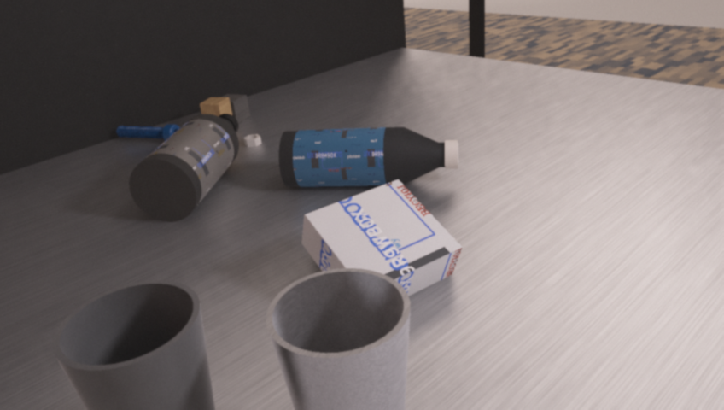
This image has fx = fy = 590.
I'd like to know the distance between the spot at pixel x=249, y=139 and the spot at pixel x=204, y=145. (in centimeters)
14.8
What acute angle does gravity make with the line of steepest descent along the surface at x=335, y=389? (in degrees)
6
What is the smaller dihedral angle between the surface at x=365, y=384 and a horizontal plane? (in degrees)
84
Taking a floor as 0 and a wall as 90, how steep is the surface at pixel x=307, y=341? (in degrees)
84
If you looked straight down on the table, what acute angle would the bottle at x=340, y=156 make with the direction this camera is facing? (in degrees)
79
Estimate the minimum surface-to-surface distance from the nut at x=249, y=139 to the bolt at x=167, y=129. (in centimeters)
10.5
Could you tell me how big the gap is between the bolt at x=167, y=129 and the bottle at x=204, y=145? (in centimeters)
8.3
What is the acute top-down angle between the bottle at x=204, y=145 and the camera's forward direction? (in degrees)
10
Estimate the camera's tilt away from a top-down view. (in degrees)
63
